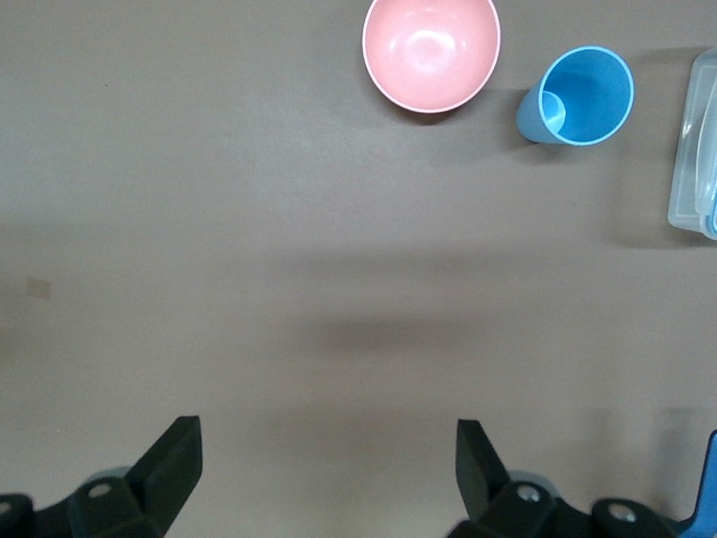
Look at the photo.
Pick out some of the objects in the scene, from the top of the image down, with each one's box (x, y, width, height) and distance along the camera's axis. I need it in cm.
pink bowl: [363, 0, 138, 113], 46.0 cm
blue plastic cup: [516, 46, 118, 100], 43.5 cm

